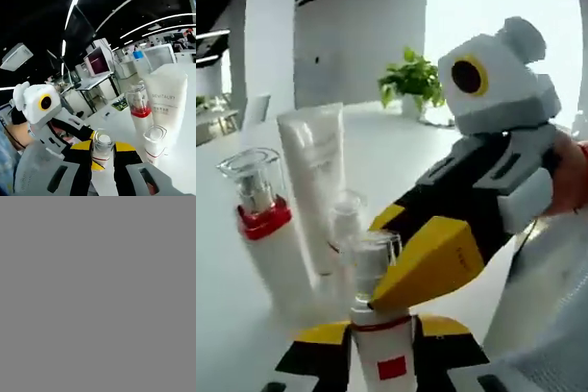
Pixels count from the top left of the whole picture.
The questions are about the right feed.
point (292,140) vs the bottle at (381,367) nearer camera ... The bottle at (381,367).
lens-to-point (204,169) distance ... 49 centimetres.
farther from camera (point (435,38) vs point (324,172)) ... Point (435,38).
depth order point (363,42) vs point (340,197) - farther ... Point (363,42).
camera depth of point (289,259) ... 15 centimetres.
range the bottle at (381,367) to point (204,169) ... 71 centimetres.
